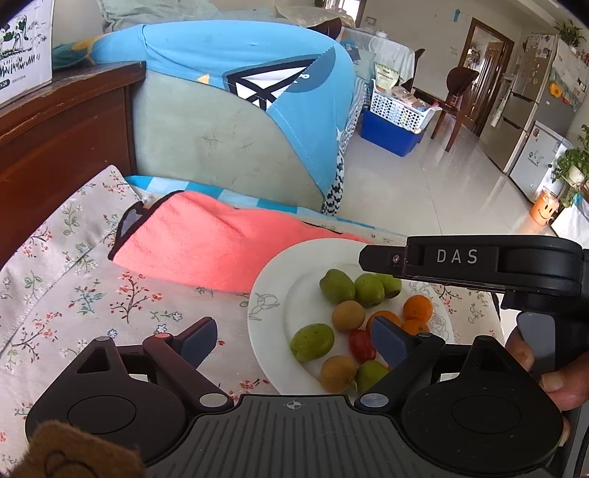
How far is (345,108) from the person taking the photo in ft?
1.01

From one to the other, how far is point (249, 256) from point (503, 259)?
222 millimetres

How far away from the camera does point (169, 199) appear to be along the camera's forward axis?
276 millimetres

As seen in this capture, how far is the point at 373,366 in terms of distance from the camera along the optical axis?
0.631 feet

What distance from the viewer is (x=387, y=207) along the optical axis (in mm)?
1091

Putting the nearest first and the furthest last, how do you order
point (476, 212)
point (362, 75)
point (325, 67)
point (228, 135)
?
point (325, 67), point (228, 135), point (476, 212), point (362, 75)

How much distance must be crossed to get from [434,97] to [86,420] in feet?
7.80

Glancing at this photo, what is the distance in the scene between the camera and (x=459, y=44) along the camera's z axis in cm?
282.4

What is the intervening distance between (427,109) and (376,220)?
912mm

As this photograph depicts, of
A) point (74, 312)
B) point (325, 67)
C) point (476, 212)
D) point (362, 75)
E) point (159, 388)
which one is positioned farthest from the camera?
point (362, 75)

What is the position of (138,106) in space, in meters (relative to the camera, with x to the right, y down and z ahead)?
(-0.242, -0.229, 0.329)

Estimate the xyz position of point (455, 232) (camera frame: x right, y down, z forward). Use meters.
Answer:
(0.722, -0.099, 1.088)

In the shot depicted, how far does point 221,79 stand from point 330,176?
199mm

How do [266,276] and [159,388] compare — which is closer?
[159,388]

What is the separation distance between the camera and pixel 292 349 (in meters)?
0.21

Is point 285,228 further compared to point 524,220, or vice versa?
point 524,220

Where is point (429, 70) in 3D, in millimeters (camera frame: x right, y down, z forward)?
(2087, -2878, 3211)

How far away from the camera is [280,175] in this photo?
14.47 inches

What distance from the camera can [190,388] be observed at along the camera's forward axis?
0.07m

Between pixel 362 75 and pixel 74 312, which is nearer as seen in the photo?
pixel 74 312

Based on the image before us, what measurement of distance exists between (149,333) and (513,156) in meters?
3.20

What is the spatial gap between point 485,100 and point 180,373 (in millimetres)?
5135

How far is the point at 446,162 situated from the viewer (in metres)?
1.81
